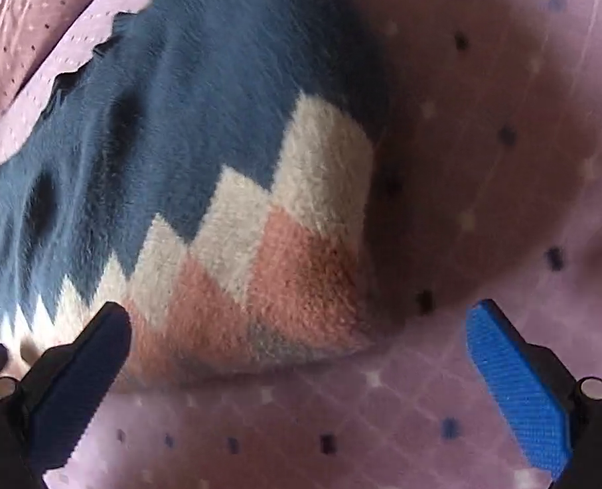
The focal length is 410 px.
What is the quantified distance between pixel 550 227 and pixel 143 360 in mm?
181

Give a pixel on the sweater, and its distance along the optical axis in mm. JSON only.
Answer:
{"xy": [197, 171], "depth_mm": 173}

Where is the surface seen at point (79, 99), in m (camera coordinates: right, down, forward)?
(-0.179, -0.111, 0.279)

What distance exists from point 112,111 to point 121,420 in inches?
7.81

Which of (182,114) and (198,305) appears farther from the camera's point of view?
(182,114)

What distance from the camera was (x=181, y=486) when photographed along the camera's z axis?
7.47 inches

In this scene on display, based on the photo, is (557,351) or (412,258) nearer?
(557,351)

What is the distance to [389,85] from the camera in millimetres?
169

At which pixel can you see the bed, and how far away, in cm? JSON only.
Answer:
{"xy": [594, 77], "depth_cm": 11.6}

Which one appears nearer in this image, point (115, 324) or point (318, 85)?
point (115, 324)

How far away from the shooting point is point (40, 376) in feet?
0.241

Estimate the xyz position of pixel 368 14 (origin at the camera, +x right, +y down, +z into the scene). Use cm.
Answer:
(3.5, -11.6, 18.3)

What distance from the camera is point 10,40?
19.73 inches

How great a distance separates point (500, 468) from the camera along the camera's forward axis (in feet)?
0.378

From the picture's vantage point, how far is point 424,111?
158mm

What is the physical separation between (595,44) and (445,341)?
5.09 inches

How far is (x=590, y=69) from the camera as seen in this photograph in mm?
117

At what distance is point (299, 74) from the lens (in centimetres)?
14.1

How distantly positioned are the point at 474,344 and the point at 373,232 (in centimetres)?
6.7
